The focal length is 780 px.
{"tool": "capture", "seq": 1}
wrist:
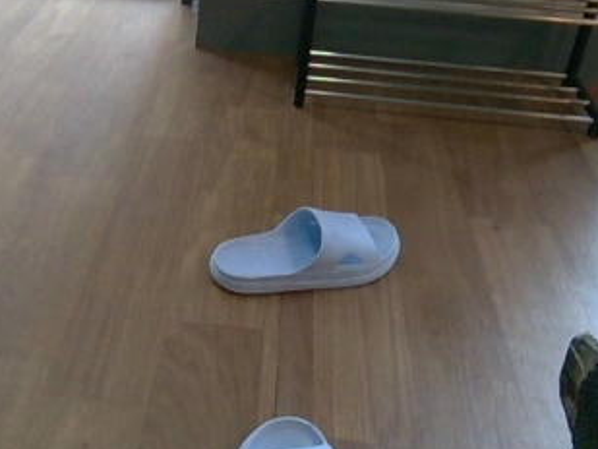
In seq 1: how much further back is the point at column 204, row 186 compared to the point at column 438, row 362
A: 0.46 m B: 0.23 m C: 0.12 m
B

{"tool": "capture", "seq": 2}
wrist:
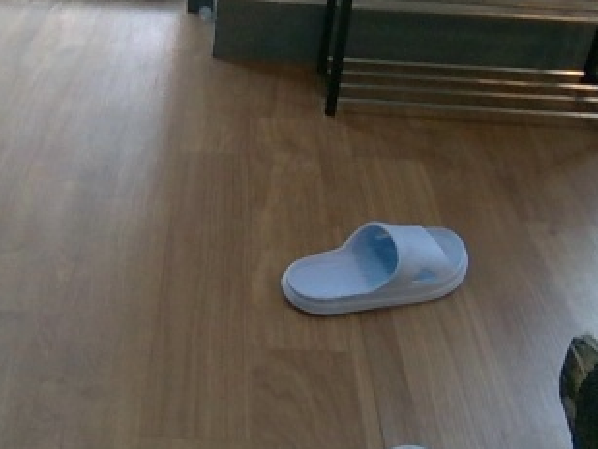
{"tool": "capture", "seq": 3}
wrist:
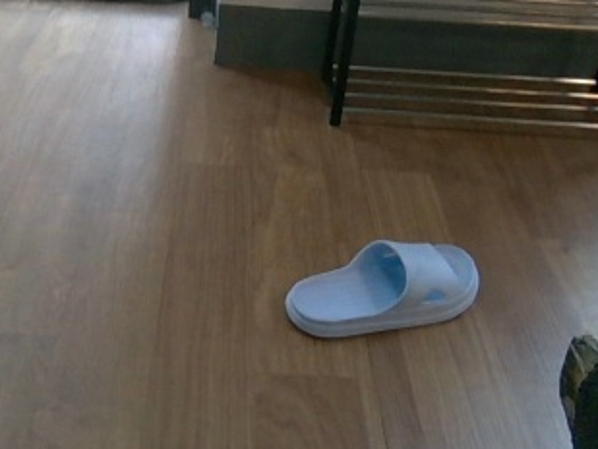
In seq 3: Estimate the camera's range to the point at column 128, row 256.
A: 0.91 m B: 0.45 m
A

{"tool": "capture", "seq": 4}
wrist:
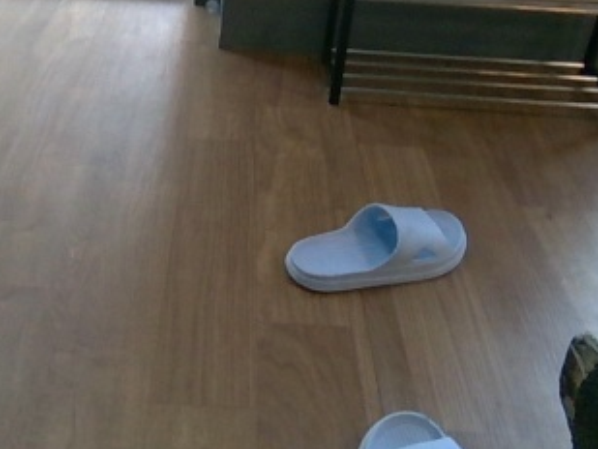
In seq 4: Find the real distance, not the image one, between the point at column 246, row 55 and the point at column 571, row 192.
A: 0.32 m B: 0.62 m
B

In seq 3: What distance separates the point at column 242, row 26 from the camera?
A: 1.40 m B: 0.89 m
A

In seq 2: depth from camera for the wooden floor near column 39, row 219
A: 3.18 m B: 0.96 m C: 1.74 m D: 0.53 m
B

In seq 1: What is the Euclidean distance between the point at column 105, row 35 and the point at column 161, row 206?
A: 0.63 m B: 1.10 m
A

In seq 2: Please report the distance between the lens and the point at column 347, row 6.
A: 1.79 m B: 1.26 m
B

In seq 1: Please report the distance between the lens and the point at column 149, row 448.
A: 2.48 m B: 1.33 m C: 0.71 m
C

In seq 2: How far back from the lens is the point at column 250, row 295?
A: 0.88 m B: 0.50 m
A

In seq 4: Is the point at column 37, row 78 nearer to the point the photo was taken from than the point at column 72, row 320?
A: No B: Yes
A

